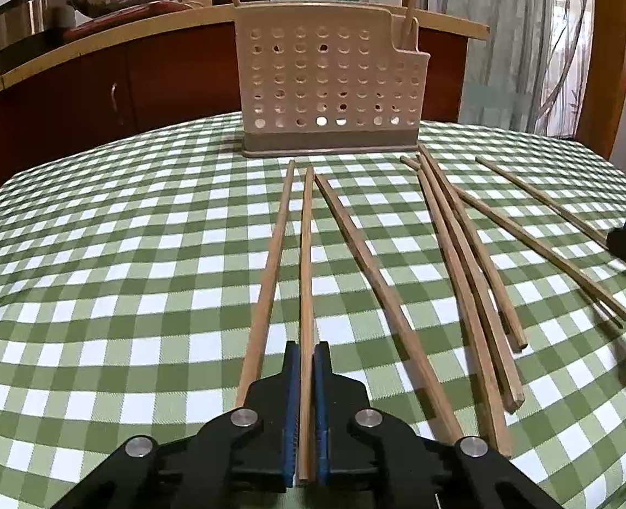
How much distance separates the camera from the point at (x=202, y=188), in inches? ~10.2 in
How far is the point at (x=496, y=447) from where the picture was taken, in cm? ~9.2 cm
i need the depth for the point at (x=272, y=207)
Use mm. ~233 mm
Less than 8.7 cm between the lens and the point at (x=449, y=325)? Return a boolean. false
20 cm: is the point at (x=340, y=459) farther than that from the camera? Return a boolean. false
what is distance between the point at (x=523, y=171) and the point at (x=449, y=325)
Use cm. ~27.3 cm
